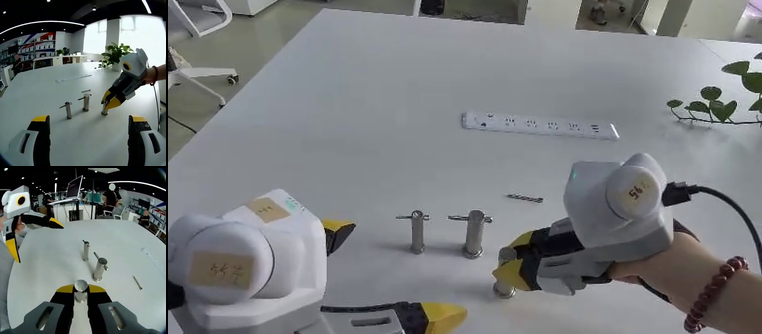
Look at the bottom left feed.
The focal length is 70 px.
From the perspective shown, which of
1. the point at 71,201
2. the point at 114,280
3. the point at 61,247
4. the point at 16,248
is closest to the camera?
the point at 16,248

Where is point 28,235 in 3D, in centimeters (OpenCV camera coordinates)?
(-34.2, -10.3, 36.1)

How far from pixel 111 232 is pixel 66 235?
0.26 meters

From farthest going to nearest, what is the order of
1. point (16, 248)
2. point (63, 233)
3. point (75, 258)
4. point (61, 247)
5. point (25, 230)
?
1. point (25, 230)
2. point (63, 233)
3. point (61, 247)
4. point (75, 258)
5. point (16, 248)

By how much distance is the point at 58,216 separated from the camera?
172.0 centimetres

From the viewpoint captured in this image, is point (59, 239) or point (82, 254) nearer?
point (82, 254)

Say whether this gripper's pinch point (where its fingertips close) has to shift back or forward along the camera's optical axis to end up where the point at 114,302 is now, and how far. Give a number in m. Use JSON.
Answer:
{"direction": "back", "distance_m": 0.071}

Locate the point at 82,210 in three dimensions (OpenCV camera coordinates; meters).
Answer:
(0.004, -1.139, 1.878)

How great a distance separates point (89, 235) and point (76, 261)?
0.17m

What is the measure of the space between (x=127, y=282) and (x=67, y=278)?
0.544 feet

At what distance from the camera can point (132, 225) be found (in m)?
0.62

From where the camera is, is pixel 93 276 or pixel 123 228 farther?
pixel 123 228

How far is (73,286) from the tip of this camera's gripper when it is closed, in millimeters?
27

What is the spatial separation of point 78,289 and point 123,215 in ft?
12.02

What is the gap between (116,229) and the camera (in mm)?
441

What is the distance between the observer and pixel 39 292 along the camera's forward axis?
0.13 meters

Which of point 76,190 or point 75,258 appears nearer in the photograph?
point 75,258

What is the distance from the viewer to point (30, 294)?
4.77 inches

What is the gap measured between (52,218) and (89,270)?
18.2cm

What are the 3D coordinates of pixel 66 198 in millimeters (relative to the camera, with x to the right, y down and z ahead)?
(-185, -632, 695)

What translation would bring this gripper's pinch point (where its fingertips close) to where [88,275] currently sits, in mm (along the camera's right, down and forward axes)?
(22, 0, 60)

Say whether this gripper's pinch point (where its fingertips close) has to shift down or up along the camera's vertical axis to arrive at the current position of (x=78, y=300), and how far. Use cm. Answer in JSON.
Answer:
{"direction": "down", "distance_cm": 3.8}

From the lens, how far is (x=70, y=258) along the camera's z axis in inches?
8.94

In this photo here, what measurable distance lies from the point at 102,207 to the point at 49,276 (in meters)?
2.78

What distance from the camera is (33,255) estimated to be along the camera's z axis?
0.23 meters

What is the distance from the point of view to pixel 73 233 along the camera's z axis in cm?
35.7

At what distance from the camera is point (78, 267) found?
0.664 feet
